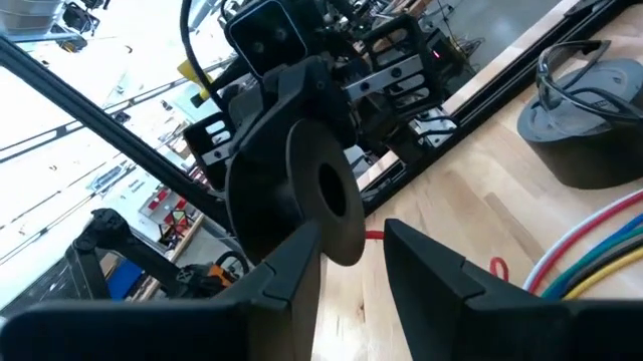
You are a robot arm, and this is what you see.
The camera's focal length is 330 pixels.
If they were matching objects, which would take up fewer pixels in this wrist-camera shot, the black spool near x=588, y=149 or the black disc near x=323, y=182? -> the black spool
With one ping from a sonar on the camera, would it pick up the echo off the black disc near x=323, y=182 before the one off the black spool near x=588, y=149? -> yes
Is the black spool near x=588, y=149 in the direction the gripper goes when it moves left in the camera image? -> no
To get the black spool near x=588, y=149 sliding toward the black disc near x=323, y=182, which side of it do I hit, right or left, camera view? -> right
